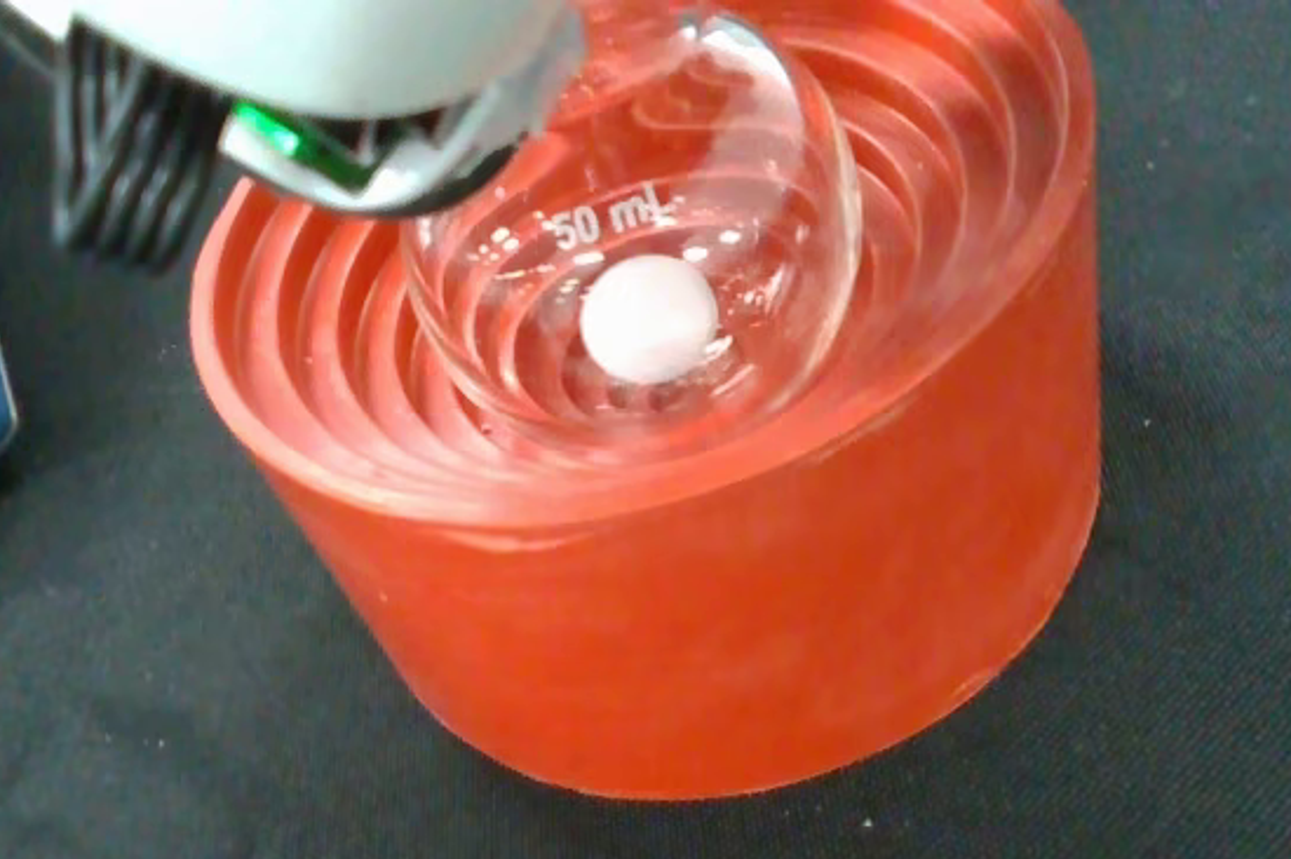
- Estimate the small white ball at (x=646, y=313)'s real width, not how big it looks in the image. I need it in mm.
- 14 mm.
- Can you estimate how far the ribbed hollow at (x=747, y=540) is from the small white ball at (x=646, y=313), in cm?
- 3.0 cm.
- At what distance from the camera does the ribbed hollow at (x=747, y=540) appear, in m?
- 0.123 m.
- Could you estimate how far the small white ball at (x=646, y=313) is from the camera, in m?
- 0.142 m.
